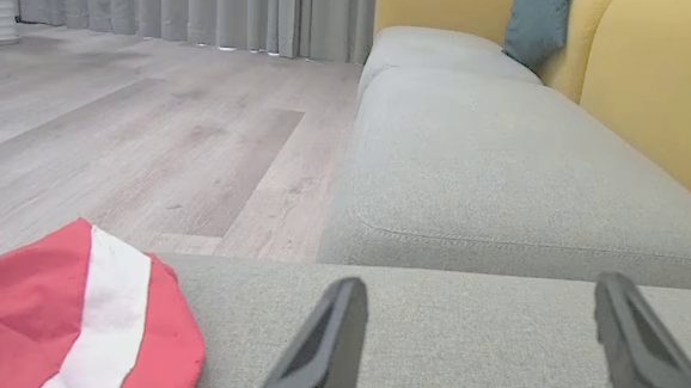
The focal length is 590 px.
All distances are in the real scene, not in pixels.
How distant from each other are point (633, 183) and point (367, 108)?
1.958 feet

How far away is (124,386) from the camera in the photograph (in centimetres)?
30.8

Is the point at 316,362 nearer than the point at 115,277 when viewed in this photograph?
Yes

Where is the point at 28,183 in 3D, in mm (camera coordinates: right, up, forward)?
(-745, 20, 1588)

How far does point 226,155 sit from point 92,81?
105.4 cm

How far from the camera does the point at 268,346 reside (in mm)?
374

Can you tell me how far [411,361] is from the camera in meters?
0.36

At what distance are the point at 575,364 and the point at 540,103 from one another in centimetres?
103.1

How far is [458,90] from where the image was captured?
1.27m

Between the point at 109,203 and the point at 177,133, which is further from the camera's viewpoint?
the point at 177,133

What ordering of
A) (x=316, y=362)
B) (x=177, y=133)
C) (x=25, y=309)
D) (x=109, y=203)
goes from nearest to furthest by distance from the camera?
(x=316, y=362), (x=25, y=309), (x=109, y=203), (x=177, y=133)

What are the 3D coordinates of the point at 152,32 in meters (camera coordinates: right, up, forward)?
(-1.104, 0.943, 3.847)

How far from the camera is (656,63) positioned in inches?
44.35

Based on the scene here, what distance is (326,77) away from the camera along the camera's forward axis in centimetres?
330.5

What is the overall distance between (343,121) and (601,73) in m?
1.20

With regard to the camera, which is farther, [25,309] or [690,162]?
[690,162]

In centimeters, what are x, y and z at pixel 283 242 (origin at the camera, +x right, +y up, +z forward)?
(-13.2, -11.2, 136.8)

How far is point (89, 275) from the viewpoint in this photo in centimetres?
38.1

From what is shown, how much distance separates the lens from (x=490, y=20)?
2719mm

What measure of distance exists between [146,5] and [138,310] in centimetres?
375.6

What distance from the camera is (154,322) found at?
1.192ft

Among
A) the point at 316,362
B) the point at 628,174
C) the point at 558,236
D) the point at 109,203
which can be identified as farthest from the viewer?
the point at 109,203

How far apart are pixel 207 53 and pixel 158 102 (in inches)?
47.64
